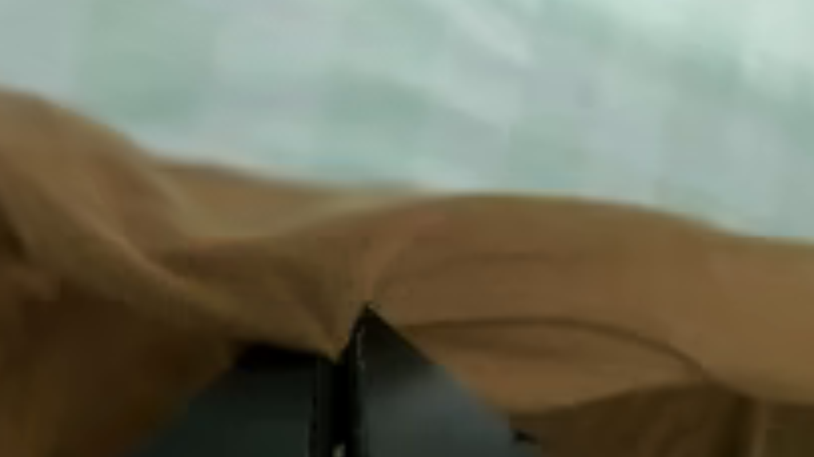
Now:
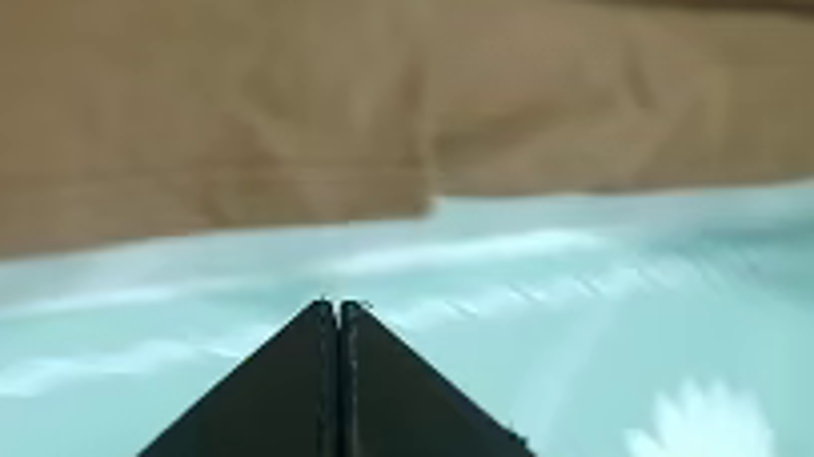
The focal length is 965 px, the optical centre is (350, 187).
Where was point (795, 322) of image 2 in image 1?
out of view
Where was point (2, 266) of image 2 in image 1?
out of view
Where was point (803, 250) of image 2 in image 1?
out of view
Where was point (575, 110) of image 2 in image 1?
out of view
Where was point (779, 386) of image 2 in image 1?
out of view
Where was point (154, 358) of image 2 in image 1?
out of view
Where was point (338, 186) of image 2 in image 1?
out of view
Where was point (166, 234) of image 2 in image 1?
out of view
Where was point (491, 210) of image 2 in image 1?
out of view
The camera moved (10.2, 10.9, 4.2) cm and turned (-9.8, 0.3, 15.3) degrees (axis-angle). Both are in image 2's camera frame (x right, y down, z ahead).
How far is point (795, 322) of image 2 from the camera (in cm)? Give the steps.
Same point in image 1: out of view, so can't triangulate
Depth ≈ 47.7 cm
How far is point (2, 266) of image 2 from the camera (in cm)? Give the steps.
Same point in image 1: out of view, so can't triangulate
Depth ≈ 27.5 cm
